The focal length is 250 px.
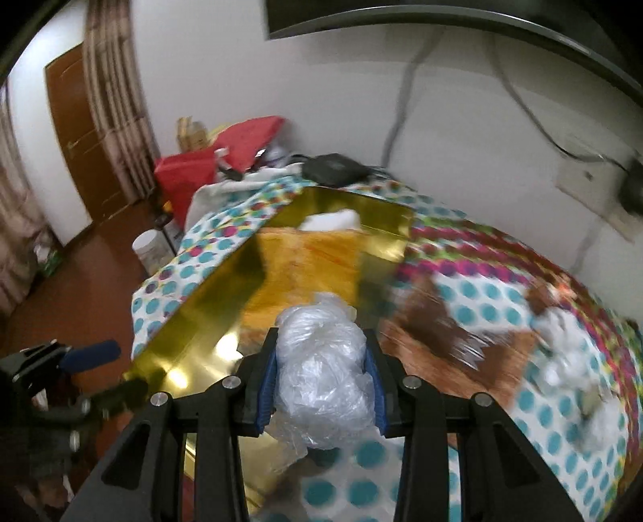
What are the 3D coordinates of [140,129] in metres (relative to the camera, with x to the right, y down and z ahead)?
(-1.731, -1.378, 1.605)

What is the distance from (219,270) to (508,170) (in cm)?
40.9

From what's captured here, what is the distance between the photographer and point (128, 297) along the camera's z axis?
1.102 m

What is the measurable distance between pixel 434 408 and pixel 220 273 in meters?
0.223

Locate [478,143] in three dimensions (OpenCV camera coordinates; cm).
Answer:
(23.8, -19.6, 27.9)

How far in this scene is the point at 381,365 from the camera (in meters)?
0.087

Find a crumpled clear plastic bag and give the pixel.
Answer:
(321, 361)

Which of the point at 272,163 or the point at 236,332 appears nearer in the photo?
the point at 236,332

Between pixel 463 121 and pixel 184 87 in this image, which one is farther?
pixel 184 87

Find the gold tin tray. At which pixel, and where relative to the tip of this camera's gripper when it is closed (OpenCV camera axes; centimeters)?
(193, 321), offset (-12.6, 1.1, 8.8)

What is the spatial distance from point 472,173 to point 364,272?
251 mm

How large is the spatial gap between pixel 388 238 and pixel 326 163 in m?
0.233

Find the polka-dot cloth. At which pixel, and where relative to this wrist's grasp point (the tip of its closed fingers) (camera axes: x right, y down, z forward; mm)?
(462, 297), offset (159, -9, 118)

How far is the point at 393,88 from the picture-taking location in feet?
1.049

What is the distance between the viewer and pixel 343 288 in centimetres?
23.2

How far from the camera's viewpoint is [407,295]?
20.6cm

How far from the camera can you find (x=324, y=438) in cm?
8.4

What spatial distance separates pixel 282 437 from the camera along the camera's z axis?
0.296ft

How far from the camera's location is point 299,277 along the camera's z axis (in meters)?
0.220

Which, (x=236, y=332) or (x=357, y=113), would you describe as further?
(x=357, y=113)
